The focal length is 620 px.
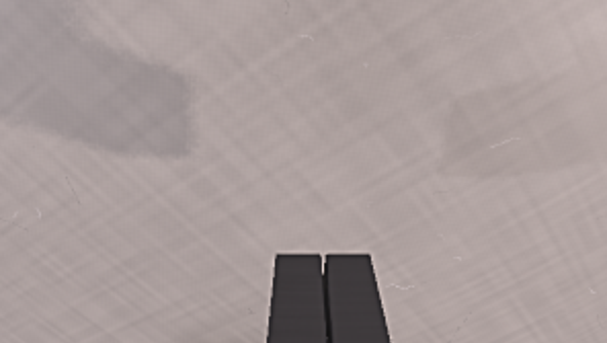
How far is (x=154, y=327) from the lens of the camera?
0.183 metres

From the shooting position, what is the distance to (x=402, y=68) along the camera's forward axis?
12.8 cm

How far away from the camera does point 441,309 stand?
7.01 inches

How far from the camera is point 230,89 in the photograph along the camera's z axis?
0.430ft

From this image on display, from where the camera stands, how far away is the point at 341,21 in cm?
12.1

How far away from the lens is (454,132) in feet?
0.455

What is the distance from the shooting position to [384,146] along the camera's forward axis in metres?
0.141

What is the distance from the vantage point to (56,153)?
141 mm

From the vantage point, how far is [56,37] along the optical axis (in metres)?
0.122
